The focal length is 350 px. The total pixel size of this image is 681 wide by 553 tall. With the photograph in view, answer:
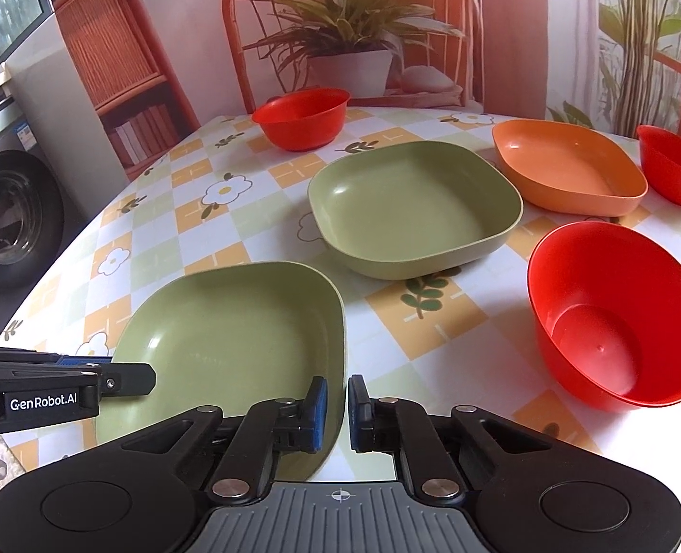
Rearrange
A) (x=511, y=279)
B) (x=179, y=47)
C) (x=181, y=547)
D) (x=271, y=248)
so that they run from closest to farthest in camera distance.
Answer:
(x=181, y=547)
(x=511, y=279)
(x=271, y=248)
(x=179, y=47)

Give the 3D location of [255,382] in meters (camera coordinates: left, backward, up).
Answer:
(0.044, -0.175, -0.054)

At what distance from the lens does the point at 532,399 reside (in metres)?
0.16

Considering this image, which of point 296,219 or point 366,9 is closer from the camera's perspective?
point 296,219

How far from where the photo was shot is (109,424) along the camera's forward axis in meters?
0.15

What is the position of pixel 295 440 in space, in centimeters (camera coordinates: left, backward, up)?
(1.2, -8.7, -4.4)

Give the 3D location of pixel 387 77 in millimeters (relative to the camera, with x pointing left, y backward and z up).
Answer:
(-81, -542, 344)

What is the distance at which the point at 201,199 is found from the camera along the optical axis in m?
0.37

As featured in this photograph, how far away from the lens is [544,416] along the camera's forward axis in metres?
0.15

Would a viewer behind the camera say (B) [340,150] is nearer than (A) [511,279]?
No

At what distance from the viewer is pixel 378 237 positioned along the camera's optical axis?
0.866 feet

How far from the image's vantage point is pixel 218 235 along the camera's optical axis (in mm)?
313

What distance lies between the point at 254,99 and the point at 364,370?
0.60 m

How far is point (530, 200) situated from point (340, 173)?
164 millimetres

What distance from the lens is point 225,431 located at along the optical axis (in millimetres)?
80

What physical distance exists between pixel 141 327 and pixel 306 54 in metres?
0.55

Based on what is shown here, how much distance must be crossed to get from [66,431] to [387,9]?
65.8cm

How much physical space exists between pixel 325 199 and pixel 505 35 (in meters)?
0.45

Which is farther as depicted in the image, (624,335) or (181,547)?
(624,335)

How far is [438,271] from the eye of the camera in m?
0.23

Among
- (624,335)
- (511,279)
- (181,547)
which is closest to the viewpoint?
(181,547)

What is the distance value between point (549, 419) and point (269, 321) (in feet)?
0.53

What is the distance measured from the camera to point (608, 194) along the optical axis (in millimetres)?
264
